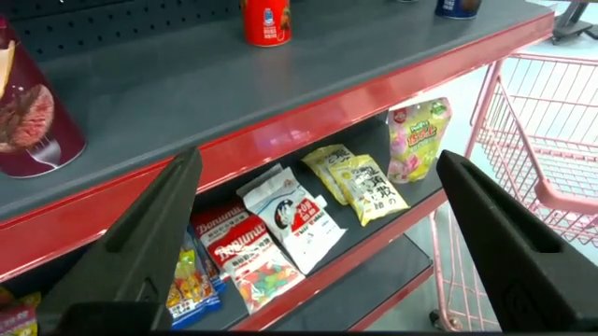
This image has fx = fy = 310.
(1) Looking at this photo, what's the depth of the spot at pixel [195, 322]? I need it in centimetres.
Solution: 55.6
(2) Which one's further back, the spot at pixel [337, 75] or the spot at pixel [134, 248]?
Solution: spot at pixel [337, 75]
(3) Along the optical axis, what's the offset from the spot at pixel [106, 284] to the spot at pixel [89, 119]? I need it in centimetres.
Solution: 23.8
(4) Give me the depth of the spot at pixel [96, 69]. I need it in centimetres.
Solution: 39.0
